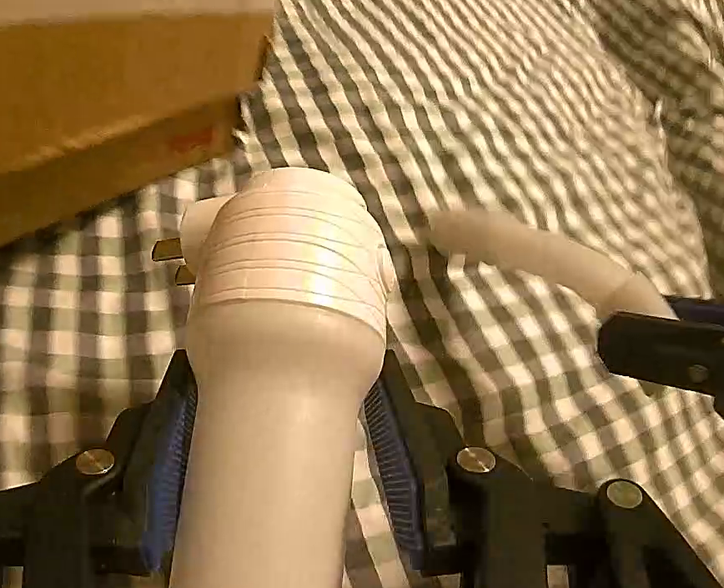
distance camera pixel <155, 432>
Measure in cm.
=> Around 7.9 centimeters.
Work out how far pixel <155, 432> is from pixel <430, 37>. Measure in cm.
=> Around 34.8 centimeters.
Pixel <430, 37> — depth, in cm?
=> Around 34.2 centimeters.
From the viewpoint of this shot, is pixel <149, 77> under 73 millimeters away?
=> No.
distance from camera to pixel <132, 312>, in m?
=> Around 0.167 meters.
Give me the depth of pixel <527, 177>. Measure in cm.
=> Around 26.8 centimeters.
